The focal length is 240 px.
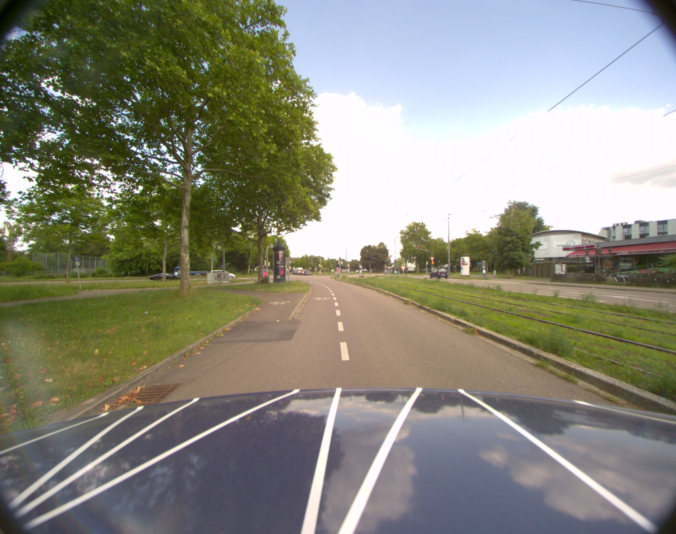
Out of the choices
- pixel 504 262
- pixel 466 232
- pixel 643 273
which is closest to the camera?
pixel 643 273

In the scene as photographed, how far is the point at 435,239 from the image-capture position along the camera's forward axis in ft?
257

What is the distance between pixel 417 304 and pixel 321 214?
13.4 meters

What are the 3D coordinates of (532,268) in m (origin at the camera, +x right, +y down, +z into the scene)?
(33.83, -0.11, 41.46)

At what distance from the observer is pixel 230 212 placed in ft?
60.5

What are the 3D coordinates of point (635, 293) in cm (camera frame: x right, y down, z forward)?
(1974, 156, 1583)

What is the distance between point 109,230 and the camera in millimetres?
29123

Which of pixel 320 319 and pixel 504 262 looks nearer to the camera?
pixel 320 319

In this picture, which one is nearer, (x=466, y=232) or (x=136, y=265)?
(x=136, y=265)

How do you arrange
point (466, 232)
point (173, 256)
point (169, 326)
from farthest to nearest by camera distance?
point (466, 232), point (173, 256), point (169, 326)

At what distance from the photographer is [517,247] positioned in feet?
118

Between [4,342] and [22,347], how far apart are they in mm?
885

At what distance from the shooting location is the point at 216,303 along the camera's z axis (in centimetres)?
981

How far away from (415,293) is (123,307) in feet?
47.0

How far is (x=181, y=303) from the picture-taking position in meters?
9.99

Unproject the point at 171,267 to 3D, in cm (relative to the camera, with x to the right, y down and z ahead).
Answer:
(-3758, -58, 5314)

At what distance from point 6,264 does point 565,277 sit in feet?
329

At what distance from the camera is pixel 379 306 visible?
33.2 feet

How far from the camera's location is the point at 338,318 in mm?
7897

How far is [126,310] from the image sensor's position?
8.57 meters

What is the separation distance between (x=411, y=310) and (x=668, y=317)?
731cm

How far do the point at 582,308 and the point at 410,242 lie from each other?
7213cm
